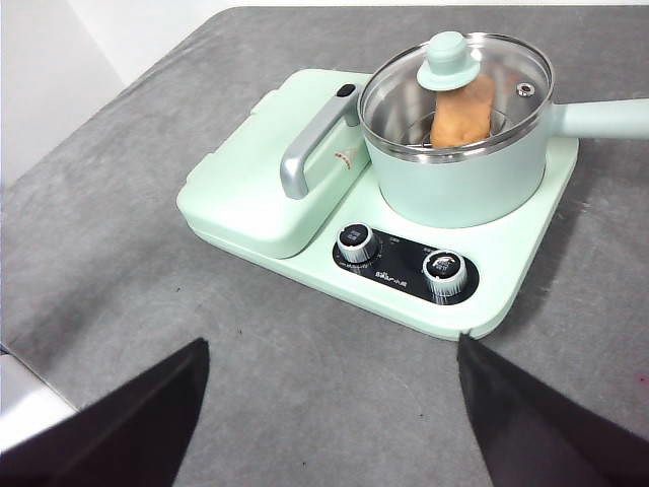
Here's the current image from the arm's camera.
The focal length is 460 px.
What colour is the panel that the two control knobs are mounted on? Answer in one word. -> Black
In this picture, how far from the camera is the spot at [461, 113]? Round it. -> Around 37 cm.
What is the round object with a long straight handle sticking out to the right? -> It is a cooking pot with a glass lid.
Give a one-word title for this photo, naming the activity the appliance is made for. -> Cooking
